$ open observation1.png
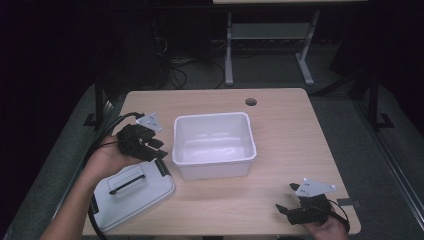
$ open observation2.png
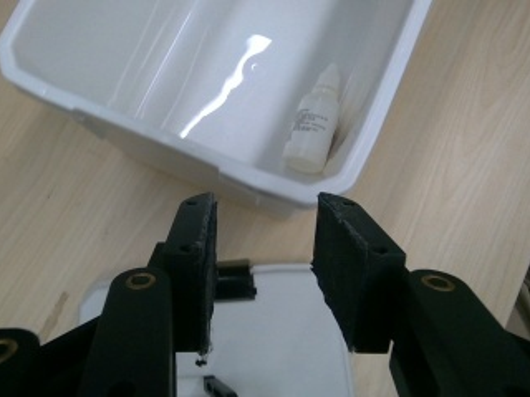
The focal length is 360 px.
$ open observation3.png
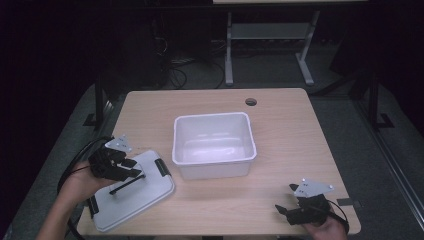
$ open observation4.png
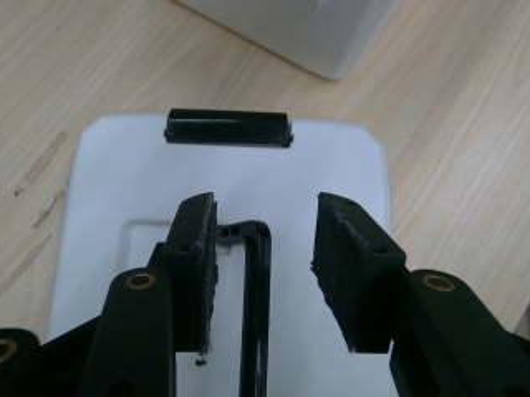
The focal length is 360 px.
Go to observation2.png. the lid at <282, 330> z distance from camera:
232 mm
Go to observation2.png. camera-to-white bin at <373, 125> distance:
152 mm
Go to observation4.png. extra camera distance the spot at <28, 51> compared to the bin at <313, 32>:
36 mm
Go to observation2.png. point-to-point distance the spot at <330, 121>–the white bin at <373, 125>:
135 mm
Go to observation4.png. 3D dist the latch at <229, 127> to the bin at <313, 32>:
69 mm
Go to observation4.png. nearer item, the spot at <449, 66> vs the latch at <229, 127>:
The latch at <229, 127>
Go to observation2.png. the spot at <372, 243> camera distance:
79 mm
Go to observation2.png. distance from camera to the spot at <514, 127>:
293 mm
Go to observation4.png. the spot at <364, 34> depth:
187 mm
